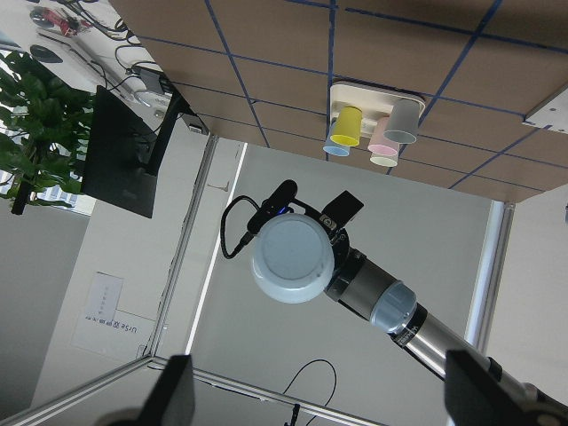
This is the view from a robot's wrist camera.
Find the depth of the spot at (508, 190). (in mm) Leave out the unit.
1237

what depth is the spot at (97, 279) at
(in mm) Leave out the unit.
2996

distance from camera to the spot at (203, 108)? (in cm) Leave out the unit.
129.0

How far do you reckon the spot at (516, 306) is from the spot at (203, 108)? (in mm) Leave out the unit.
2496

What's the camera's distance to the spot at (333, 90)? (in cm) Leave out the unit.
91.2

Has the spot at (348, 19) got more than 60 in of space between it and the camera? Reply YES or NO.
NO

